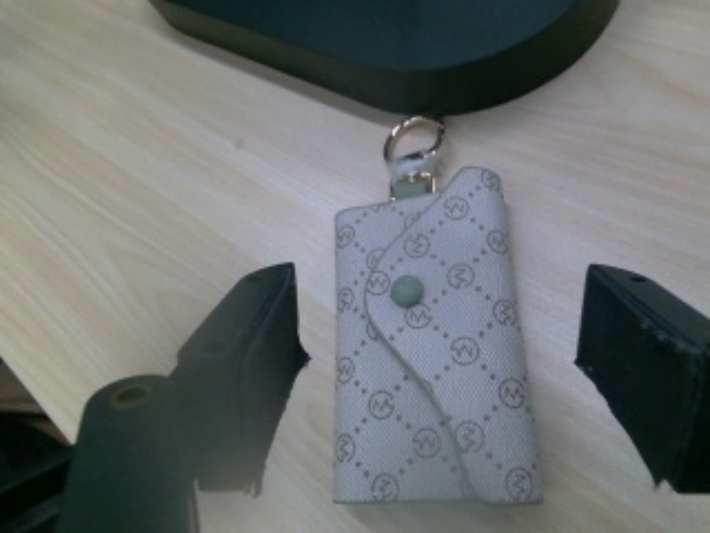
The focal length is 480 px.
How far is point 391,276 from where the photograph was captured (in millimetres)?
158

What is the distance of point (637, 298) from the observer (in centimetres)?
7.8

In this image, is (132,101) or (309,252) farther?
(132,101)

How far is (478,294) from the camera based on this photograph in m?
0.149

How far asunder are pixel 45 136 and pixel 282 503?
0.859 feet

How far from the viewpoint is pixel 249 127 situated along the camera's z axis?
246mm

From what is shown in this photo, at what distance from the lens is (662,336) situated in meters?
0.069

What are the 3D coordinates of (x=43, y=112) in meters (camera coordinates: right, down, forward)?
(-0.192, -0.095, 0.314)

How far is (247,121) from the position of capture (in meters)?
0.248

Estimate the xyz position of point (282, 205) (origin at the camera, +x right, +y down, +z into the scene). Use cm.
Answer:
(-3.2, -2.7, 22.1)

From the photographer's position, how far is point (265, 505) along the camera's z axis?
0.579 feet

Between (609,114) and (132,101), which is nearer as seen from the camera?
(609,114)

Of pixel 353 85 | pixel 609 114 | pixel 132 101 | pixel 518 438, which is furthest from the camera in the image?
pixel 132 101

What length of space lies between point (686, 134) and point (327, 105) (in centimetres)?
15.2

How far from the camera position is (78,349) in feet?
0.769

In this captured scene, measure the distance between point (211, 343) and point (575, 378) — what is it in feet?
0.410

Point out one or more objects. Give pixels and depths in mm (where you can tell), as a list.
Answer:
- pouch (431, 334): 147 mm
- ring (416, 134)

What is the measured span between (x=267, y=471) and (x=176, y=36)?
0.823 ft
